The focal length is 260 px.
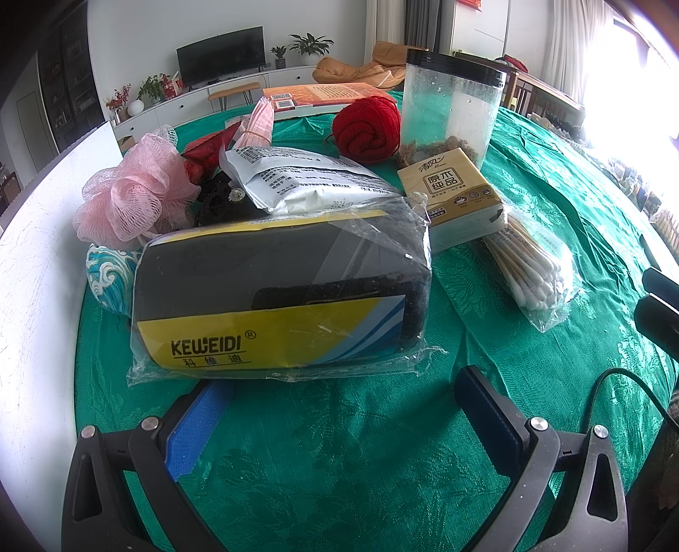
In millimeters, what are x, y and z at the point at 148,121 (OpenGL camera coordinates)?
(-1952, 1715, -1640)

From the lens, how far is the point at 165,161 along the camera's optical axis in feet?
0.428

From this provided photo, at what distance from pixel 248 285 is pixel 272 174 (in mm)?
71

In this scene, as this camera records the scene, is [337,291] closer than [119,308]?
Yes

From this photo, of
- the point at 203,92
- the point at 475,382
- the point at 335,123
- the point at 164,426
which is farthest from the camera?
the point at 203,92

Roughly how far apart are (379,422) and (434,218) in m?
0.111

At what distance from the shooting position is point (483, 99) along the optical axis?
14.1 cm

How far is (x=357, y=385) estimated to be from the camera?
0.110 metres

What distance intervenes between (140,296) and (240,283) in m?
0.042

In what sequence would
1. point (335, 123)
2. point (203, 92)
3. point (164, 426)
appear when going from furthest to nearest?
point (203, 92) → point (335, 123) → point (164, 426)

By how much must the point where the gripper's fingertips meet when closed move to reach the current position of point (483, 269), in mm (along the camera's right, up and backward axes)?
(90, 50, -20)

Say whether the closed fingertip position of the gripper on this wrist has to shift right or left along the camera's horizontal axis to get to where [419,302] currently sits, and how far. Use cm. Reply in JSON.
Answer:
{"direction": "right", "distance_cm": 2.4}

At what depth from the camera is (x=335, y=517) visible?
0.248ft

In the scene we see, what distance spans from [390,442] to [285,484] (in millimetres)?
47

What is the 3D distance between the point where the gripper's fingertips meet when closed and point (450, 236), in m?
0.094

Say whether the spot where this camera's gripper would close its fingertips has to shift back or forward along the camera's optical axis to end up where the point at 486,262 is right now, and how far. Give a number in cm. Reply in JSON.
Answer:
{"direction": "forward", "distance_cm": 2.3}

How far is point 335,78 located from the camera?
1.431 m

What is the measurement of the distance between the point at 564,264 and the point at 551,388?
0.235ft

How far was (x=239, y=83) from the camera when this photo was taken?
1764mm

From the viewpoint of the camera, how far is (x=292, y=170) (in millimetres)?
123

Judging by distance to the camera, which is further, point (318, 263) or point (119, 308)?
point (119, 308)

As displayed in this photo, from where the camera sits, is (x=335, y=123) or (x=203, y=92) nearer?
(x=335, y=123)

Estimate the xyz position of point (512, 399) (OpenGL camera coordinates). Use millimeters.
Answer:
(84, -53, -102)

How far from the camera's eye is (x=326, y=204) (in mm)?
120

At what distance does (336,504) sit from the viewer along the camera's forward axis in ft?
0.260

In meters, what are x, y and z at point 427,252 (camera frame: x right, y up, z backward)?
(0.028, 0.013, -0.084)

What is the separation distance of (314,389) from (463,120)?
0.709 feet
